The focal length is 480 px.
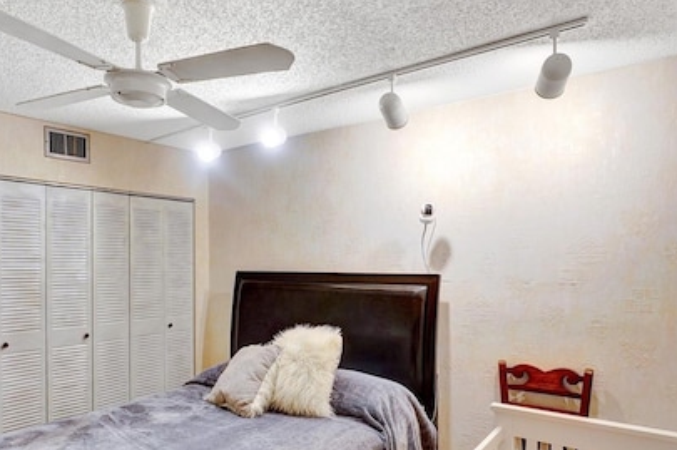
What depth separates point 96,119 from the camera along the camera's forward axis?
3.16m

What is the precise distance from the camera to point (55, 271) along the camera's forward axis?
316 cm

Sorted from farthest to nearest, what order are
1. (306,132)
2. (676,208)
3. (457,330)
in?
(306,132)
(457,330)
(676,208)

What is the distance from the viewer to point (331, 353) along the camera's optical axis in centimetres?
269

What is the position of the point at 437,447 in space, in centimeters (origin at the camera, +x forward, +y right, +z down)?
(274, 56, 129)

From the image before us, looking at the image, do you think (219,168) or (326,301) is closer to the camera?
(326,301)

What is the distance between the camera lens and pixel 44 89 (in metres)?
2.56

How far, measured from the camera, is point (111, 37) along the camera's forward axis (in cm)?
199

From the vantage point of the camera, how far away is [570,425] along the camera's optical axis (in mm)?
1820

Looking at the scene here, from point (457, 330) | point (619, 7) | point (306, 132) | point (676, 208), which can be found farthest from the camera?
point (306, 132)

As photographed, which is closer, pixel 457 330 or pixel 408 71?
pixel 408 71

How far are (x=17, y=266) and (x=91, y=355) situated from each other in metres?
0.81

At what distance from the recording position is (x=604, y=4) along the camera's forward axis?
188cm

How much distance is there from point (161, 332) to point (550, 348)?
2849 mm

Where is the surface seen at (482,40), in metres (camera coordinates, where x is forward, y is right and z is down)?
(2.16, 0.62, -0.79)

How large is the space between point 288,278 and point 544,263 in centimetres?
177

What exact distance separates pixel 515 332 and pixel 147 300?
2699 millimetres

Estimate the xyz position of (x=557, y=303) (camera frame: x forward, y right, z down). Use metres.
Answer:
(2.61, 1.16, 0.43)

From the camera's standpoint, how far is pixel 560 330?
2591 mm

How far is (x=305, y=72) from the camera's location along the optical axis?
8.09ft

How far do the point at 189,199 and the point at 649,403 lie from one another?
3472 mm

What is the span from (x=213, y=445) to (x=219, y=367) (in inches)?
44.0

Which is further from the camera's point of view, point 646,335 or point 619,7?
point 646,335
